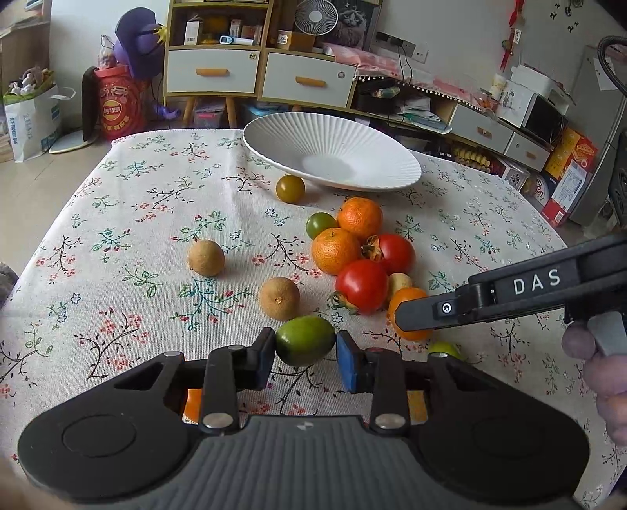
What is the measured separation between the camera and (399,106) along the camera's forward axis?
3.671 ft

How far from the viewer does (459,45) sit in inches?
42.11

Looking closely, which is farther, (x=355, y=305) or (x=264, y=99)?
(x=264, y=99)

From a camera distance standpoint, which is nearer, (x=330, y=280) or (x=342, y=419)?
(x=342, y=419)

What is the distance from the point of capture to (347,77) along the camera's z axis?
0.988m

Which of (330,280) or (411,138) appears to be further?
(411,138)

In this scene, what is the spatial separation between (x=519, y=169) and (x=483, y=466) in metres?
1.963

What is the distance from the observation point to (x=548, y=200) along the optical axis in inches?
57.63

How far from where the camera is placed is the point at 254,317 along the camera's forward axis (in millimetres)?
186

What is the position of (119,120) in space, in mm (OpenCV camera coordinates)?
(-791, -630, 942)

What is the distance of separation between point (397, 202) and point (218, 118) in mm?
1054

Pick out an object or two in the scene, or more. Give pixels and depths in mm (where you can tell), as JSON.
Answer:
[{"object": "floral cloth", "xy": [137, 220], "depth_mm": 228}, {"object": "green oval fruit", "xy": [306, 339], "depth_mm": 136}, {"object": "white ribbed plate", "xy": [333, 155], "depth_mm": 359}, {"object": "orange fruit", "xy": [192, 404]}]

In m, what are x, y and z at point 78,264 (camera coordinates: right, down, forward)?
(-0.181, -0.003, 0.182)

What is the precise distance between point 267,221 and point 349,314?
11.5 cm

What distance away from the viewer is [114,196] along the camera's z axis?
0.246 m

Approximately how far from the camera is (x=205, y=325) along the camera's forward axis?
175mm

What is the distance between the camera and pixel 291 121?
359 millimetres

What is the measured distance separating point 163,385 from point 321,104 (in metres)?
1.226
